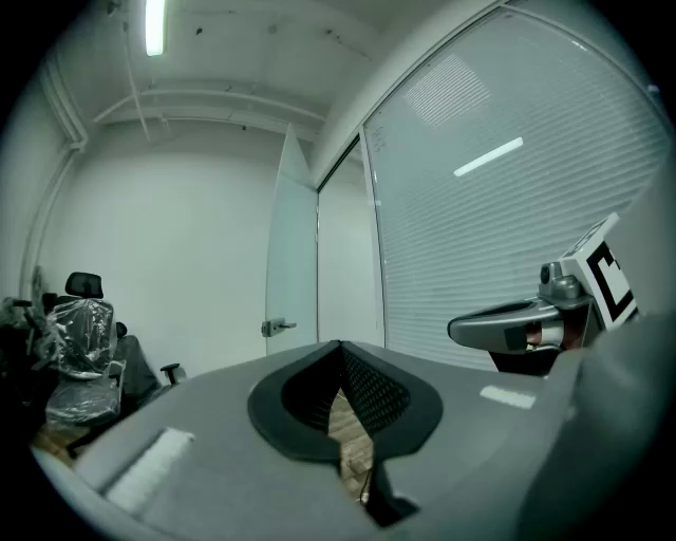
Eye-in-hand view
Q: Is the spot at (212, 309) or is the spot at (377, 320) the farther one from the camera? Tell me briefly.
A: The spot at (212, 309) is more distant.
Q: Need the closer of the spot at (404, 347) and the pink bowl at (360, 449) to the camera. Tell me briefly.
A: I can't answer that: there isn't a pink bowl in the photo.
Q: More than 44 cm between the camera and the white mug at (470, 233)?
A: I can't answer that: there isn't a white mug in the photo.
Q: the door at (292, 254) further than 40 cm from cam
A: yes
